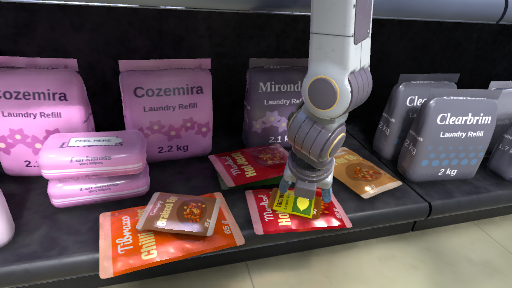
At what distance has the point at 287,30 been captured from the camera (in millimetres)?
905

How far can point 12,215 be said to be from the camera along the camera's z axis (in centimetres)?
59.3

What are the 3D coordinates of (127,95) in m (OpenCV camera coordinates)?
(-0.268, -0.101, 0.681)

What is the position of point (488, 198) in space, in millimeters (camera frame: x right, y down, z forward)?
(547, 128, 768)

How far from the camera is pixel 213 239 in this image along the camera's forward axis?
0.554 m

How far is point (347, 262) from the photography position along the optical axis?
0.686m

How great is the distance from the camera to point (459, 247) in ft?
2.462

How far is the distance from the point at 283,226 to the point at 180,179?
263mm

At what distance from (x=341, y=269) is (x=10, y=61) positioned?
751 mm

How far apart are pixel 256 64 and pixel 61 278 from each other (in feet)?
1.862

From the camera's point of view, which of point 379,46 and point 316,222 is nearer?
point 316,222

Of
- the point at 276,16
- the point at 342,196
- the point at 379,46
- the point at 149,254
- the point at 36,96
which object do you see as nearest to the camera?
the point at 149,254

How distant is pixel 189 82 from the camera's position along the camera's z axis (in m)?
0.721

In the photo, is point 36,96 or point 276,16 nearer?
point 36,96

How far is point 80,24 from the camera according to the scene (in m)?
0.760

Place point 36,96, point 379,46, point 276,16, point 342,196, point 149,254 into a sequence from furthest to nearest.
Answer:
point 379,46 → point 276,16 → point 342,196 → point 36,96 → point 149,254

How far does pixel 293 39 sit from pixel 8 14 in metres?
0.679

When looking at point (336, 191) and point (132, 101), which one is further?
point (336, 191)

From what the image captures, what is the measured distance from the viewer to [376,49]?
1.014 meters

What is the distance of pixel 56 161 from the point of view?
555 mm

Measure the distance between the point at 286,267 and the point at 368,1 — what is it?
51.5cm

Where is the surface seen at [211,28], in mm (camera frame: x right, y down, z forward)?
(-115, -299, 846)

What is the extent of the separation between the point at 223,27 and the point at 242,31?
5.2 cm
